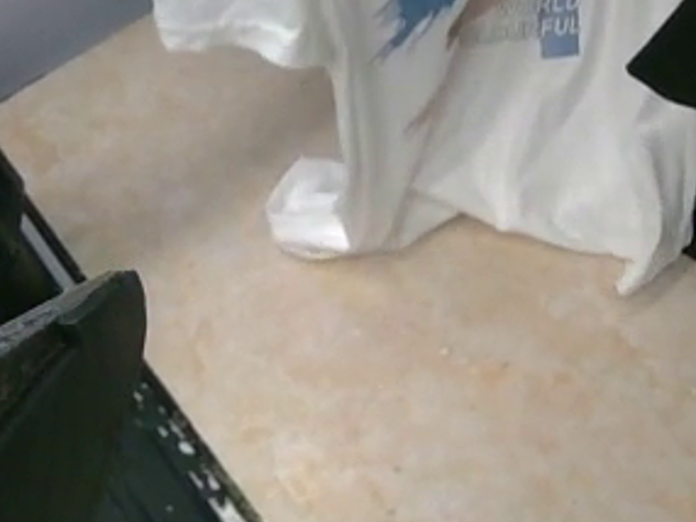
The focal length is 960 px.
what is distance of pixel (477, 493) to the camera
The depth is 62.6 centimetres.
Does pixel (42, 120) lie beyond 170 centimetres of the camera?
no
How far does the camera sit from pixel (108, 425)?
Roughly 14.2 centimetres from the viewpoint.
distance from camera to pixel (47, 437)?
I'd say 12.0 centimetres.
